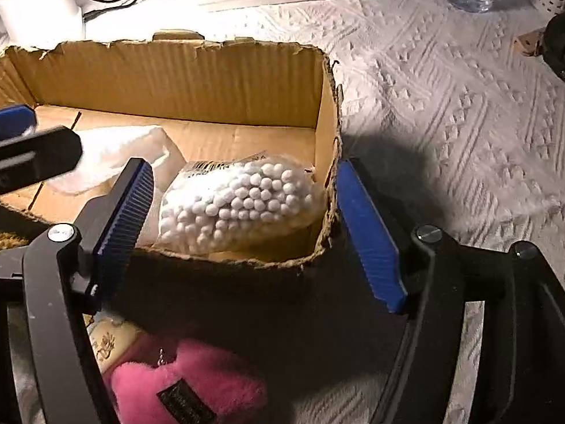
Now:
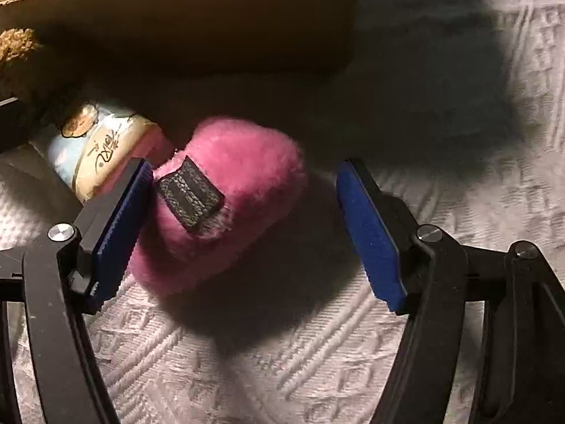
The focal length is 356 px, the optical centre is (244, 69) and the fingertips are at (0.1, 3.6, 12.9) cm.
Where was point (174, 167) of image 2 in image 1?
[169, 381]
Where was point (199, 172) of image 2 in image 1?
[193, 393]
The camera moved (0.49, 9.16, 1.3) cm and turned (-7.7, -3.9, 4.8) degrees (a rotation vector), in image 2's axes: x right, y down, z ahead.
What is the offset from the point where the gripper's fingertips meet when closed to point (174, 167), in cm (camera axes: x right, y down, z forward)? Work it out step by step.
Match in image 1: (169, 381)
Lens distortion: too large to triangulate
Depth by eye ≈ 11.0 cm
Right of the camera ≈ -2.3 cm
Down from the camera ≈ 3.2 cm
Offset = (right, down, depth) - fingertips = (-2.3, 3.2, 11.0) - (0.1, 3.6, 12.9) = (-2.4, -0.4, -1.9) cm
Between the fingers? maybe
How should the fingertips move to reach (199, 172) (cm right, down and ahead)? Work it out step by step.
Match in image 1: (193, 393)
Lens distortion: too large to triangulate
Depth by eye ≈ 10.5 cm
Right of the camera ≈ -1.4 cm
Down from the camera ≈ 3.2 cm
Offset = (right, down, depth) - fingertips = (-1.4, 3.2, 10.5) - (0.1, 3.6, 12.9) = (-1.5, -0.4, -2.4) cm
Between the fingers? maybe
